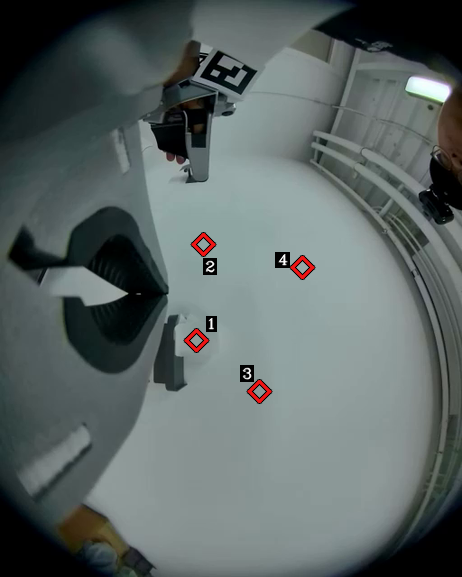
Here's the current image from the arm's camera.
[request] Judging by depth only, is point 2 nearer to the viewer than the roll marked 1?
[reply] no
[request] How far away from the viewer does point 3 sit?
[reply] Its depth is about 31.4 cm.
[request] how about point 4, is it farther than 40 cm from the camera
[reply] yes
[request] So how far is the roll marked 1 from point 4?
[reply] Straight line: 46.9 cm.
